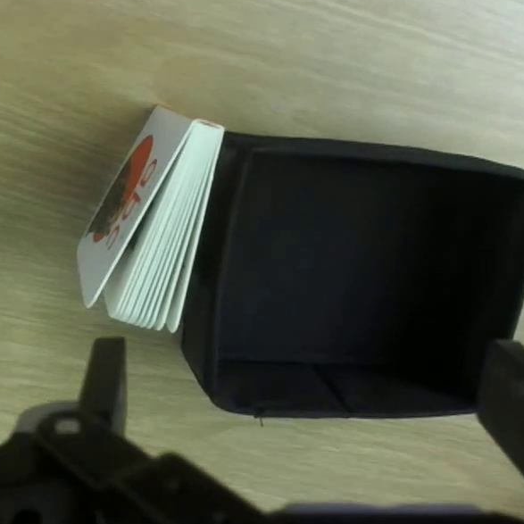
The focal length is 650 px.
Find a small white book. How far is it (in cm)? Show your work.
Location: (139, 238)
Endpoints: (120, 321), (169, 109)
Size in pixels = √((169 - 120)² + (321 - 109)²) = 218 px
Physical size ≈ 10.0 cm
Distance = focal length · physical size / size in pixels = 650 · 10.0 / 218 = 29.8 cm
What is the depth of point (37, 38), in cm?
32.7
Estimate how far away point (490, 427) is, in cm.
15.7
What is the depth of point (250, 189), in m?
0.36
